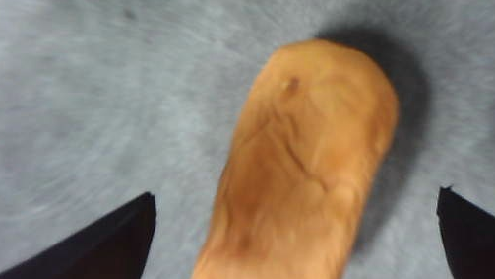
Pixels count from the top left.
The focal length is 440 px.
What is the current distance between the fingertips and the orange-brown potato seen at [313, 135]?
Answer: 21 mm
